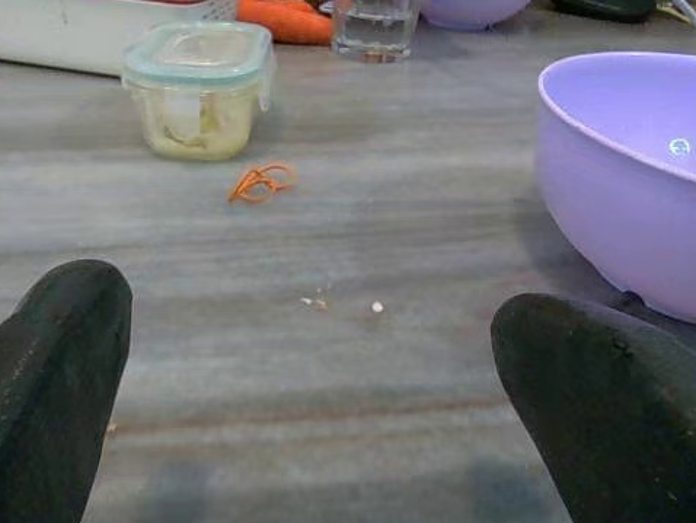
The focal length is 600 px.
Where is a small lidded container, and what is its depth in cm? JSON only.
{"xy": [201, 88], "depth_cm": 26.1}
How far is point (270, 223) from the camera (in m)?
0.248
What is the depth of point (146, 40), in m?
0.297
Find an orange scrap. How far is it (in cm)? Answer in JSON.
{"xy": [259, 184], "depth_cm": 27.5}
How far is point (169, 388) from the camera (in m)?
0.172
